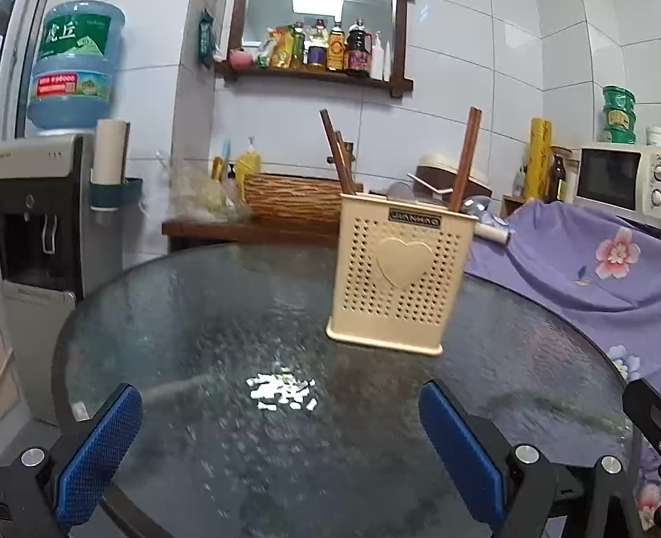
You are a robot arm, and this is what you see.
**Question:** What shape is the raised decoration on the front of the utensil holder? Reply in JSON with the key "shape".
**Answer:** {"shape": "heart"}

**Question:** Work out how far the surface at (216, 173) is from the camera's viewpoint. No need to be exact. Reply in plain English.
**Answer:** The depth is 125 cm.

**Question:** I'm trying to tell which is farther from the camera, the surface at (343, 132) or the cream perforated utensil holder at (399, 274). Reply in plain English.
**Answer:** That would be the surface at (343, 132).

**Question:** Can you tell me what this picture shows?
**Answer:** A robot gripper's view of a kitchen with a round glass table holding a utensil holder and a small pile of white pieces, with a water dispenser, a shelf of bottles and a microwave around it.

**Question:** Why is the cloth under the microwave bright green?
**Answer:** The cloth isn't bright green; it's purple with flowers on it.

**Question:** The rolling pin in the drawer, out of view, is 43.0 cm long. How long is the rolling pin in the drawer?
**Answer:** The rolling pin in the drawer is 43.0 cm long.

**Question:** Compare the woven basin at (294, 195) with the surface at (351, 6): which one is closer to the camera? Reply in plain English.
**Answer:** It looks like the woven basin at (294, 195) is nearer.

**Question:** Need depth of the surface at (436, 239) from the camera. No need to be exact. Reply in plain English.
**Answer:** It's 33 cm away.

